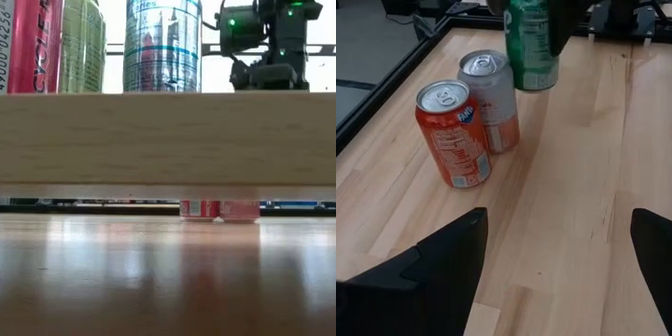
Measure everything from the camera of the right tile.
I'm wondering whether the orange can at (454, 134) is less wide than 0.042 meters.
No.
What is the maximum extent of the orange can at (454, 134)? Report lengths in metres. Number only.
0.124
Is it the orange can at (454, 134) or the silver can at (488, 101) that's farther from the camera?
silver can
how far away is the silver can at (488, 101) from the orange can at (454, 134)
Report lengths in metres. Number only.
0.070
